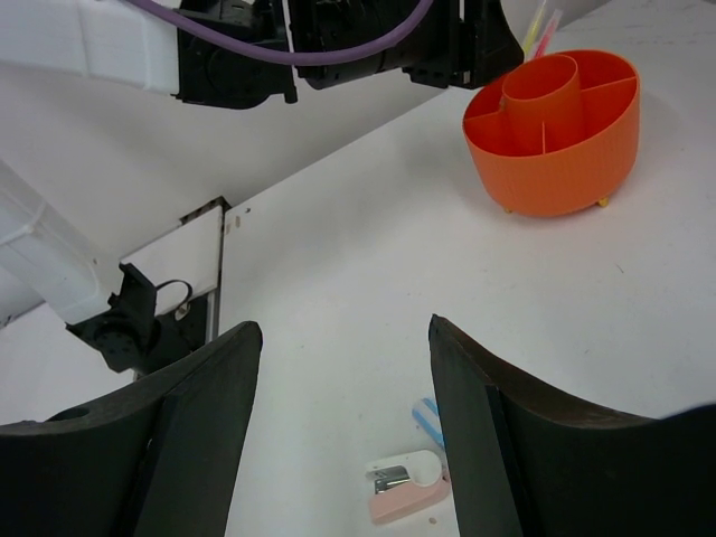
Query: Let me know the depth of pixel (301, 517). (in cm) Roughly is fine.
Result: 37 centimetres.
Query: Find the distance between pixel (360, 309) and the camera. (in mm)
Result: 474 millimetres.
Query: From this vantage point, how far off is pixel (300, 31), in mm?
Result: 298 millimetres.
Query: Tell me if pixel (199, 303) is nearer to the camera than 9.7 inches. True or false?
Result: False.
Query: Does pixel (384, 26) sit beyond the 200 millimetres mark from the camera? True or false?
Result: True.
